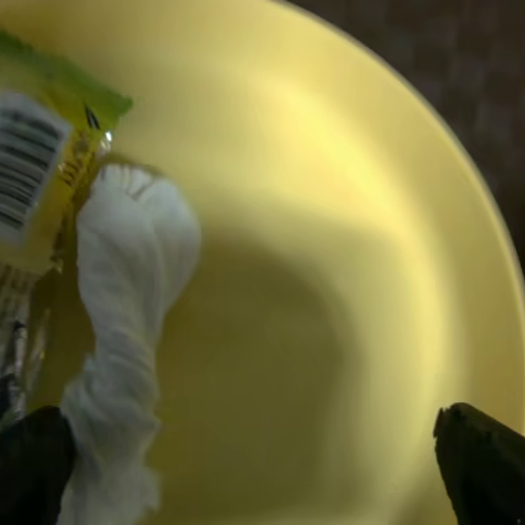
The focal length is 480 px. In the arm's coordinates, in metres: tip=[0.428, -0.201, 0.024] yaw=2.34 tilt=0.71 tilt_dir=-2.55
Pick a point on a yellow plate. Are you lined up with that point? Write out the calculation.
Yellow plate: pixel (350, 321)
Going straight down, the gripper lands at: (232, 420)
Gap right in the picture ≈ 0.031 m
Gap up in the picture ≈ 0.025 m
Picture right, in the arm's axes = (cos(yaw), sin(yaw)) = (cos(2.34), sin(2.34)) = (-0.696, 0.718)
Picture up, in the arm's axes = (-sin(yaw), cos(yaw)) = (-0.718, -0.696)
Move = gap right · picture right + gap up · picture up = 0.031 · (-0.696, 0.718) + 0.025 · (-0.718, -0.696) = (-0.040, 0.005) m
New position = tip + move = (0.428, -0.201) + (-0.040, 0.005) = (0.388, -0.196) m
Distance to move = √((-0.040)² + 0.005²) = 0.040 m
Lined up (within 0.02 m)? 0.040 ≥ 0.02, so no
